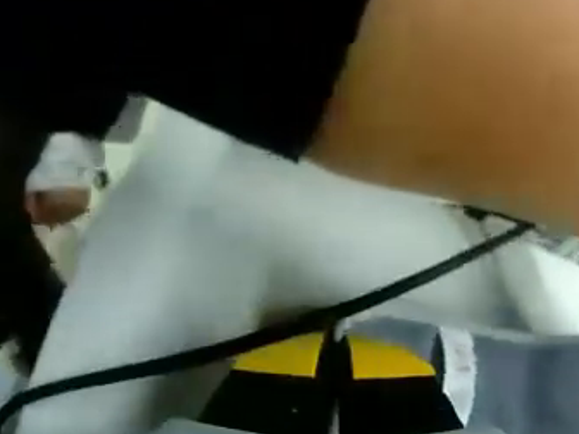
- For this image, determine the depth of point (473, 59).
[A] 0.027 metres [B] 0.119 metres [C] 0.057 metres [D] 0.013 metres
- C
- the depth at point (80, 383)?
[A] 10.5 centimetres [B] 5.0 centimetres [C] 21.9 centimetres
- A
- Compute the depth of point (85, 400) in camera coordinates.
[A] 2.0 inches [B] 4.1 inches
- B
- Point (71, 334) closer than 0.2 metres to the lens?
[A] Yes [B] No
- A
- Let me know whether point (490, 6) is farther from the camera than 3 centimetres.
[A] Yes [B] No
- A
